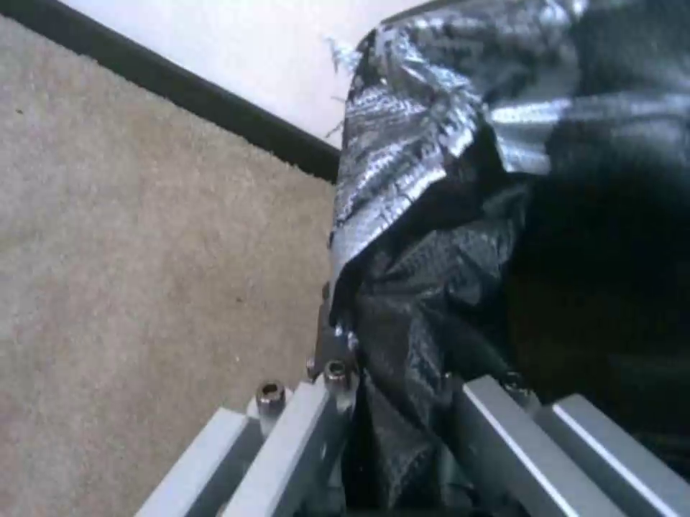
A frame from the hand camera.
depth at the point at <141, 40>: 48.1cm
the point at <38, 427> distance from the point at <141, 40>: 38.1cm
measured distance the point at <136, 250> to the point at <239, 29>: 24.7cm
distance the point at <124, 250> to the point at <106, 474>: 19.4cm
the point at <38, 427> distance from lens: 33.8cm
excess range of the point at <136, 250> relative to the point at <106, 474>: 9.3cm
